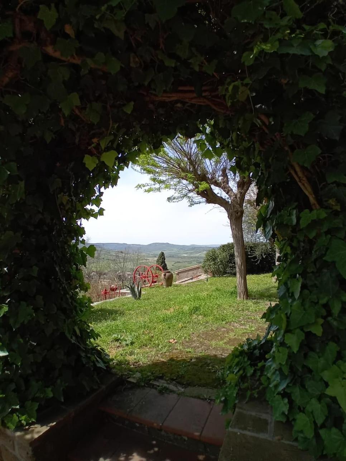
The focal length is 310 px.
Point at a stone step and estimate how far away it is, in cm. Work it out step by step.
Pixel: (169, 414)
Edge pixels: (104, 401), (225, 427)
Apparent size = √((225 − 104)² + (427 − 401)²) = 124 px
Actual size ≈ 92.0 cm
Distance from the camera = focal length × actual size ÷ apparent size = 310 × 92.0 ÷ 124 = 230.0 cm
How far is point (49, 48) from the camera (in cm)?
154.4
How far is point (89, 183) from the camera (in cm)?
246.2
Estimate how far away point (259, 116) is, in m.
1.67
